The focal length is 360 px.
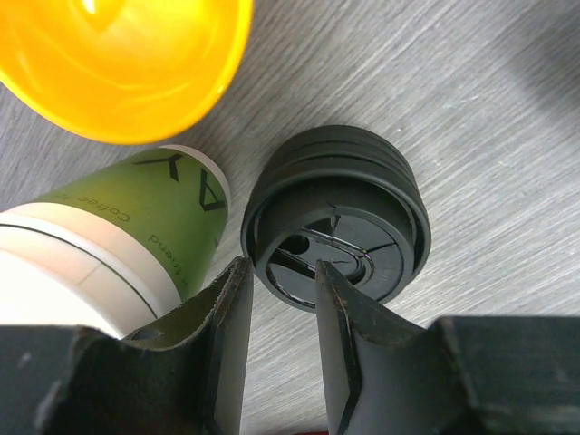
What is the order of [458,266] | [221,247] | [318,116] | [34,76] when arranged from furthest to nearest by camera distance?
[221,247] → [458,266] → [318,116] → [34,76]

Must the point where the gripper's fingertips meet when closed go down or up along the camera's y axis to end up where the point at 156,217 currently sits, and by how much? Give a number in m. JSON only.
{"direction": "up", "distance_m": 0.019}

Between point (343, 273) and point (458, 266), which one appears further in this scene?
point (458, 266)

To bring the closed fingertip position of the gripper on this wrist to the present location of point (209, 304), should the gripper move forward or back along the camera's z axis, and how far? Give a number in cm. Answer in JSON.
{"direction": "back", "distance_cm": 5.5}

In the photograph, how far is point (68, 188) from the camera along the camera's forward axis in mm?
131

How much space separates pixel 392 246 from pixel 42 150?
0.22 meters

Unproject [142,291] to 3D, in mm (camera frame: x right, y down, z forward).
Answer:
(-46, 22, 110)

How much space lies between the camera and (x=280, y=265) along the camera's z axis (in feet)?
0.53

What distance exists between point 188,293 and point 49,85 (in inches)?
3.95

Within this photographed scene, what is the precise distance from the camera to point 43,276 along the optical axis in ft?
0.30

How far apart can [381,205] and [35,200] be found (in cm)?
12.5

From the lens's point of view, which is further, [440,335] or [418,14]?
[418,14]

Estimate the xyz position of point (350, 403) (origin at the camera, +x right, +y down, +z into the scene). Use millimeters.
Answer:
(12, 36, 70)

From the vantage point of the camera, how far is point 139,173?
0.15 metres

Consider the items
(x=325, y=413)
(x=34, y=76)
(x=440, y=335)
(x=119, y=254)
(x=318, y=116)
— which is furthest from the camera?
(x=325, y=413)

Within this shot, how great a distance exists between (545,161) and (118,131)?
0.20m

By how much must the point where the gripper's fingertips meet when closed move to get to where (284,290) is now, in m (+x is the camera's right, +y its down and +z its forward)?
(0.000, 0.017, 0.026)

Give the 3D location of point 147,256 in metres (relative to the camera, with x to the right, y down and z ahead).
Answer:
(-0.048, 0.012, 0.118)

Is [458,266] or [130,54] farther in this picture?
[458,266]

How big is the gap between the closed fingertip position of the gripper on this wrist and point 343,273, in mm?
32

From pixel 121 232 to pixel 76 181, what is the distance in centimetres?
4.2

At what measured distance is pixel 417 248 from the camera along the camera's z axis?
0.530ft

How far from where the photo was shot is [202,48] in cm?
14.6

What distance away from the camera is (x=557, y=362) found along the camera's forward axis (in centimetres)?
3.2

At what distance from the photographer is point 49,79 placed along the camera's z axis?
0.464 feet

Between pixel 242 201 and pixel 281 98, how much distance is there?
0.07 metres

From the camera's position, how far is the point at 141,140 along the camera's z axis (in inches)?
5.50
